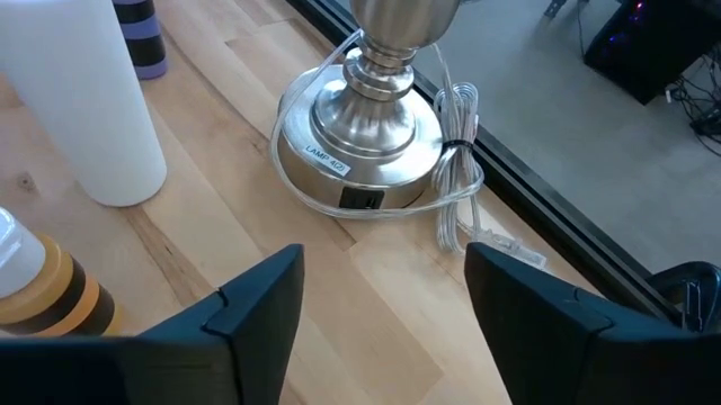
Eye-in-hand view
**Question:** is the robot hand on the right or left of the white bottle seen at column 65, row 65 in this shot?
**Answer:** right

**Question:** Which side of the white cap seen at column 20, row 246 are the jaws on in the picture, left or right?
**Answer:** right

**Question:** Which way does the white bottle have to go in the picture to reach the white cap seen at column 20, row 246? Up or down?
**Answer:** down

